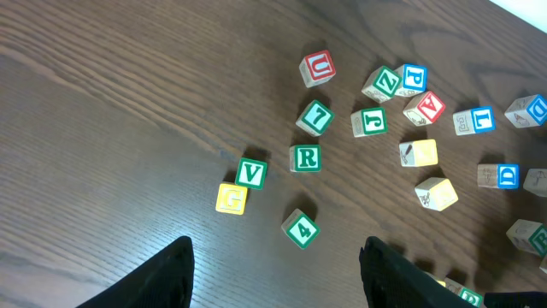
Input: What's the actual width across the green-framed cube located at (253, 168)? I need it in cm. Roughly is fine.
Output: 3 cm
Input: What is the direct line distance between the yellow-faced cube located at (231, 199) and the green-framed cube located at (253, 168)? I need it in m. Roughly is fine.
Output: Roughly 0.04 m in a straight line.
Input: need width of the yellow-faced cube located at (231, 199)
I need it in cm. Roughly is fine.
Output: Probably around 3 cm.
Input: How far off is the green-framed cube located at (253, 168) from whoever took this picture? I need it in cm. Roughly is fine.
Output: Around 30 cm.
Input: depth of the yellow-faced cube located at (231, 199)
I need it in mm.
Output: Somewhere near 300 mm.
